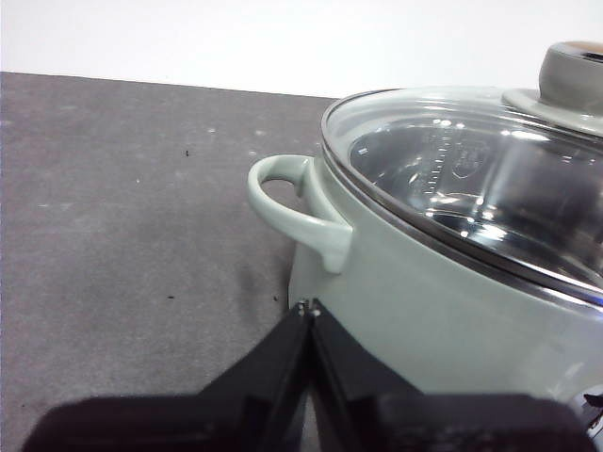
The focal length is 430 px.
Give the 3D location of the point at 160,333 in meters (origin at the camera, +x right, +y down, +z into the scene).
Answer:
(-0.095, 0.069, 0.276)

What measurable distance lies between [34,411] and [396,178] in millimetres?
265

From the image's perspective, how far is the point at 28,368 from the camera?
0.243 m

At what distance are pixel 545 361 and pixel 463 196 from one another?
21.6 cm

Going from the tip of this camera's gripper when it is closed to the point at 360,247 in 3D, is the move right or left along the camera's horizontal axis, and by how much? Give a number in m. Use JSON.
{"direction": "right", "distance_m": 0.021}

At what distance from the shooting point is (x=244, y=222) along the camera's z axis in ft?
1.293

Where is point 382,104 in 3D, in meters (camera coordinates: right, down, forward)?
(0.050, -0.082, 0.290)

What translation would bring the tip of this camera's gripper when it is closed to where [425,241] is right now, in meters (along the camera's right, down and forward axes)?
(0.041, -0.024, 0.032)

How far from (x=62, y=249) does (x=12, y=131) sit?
25.2 centimetres

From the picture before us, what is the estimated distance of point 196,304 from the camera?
0.987 feet

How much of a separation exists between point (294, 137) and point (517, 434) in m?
0.553

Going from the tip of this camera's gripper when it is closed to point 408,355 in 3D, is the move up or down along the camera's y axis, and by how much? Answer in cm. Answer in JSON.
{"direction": "down", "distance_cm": 2.5}

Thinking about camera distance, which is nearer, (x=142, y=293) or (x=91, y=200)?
(x=142, y=293)

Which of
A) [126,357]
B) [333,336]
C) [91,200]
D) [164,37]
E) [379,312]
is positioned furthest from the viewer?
[164,37]

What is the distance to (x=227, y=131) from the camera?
571mm

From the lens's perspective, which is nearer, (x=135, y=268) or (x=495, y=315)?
(x=495, y=315)

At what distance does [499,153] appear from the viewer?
332 mm

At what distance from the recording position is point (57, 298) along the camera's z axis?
0.946ft

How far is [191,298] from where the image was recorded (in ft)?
1.002

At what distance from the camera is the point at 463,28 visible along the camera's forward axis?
76.1cm

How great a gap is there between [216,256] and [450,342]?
0.737ft

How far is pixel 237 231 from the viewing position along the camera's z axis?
381 mm

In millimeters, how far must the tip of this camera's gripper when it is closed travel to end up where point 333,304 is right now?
83

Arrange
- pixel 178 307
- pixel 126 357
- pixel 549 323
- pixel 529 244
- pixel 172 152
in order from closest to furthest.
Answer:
pixel 549 323 < pixel 126 357 < pixel 178 307 < pixel 529 244 < pixel 172 152

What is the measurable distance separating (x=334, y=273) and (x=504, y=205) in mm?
218

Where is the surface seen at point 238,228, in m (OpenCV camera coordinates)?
(-0.063, 0.002, 0.386)

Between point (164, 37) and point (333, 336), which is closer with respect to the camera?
point (333, 336)
